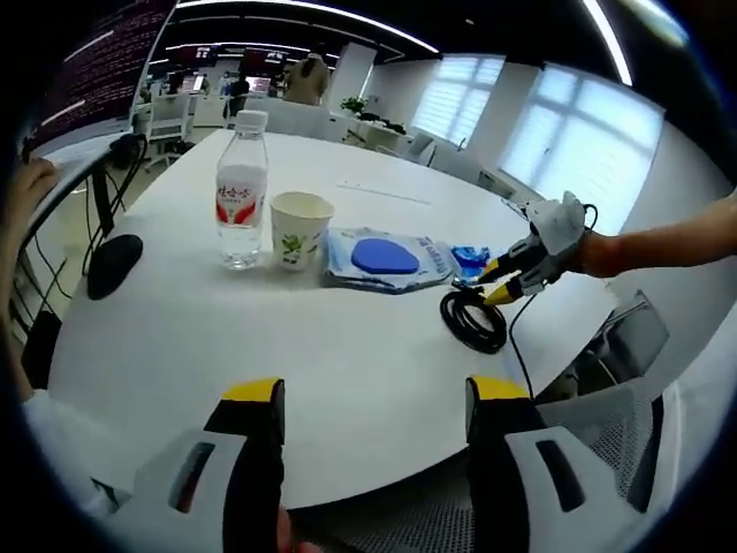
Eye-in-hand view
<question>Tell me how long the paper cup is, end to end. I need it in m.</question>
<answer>0.093 metres</answer>
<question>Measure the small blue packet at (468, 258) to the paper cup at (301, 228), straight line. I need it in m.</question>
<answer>0.311 metres</answer>
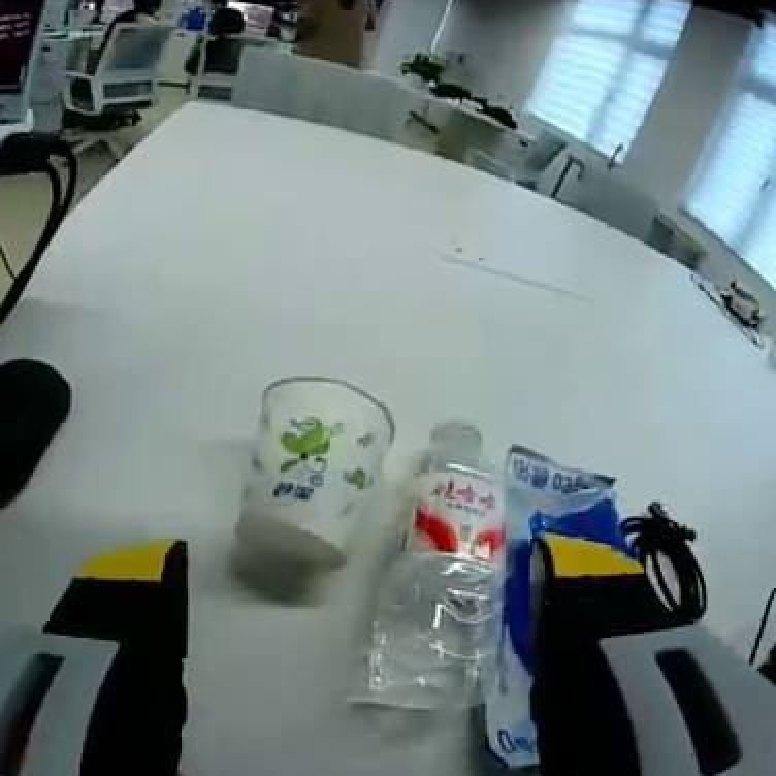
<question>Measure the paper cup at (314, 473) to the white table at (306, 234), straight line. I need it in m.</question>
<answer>0.343 metres</answer>
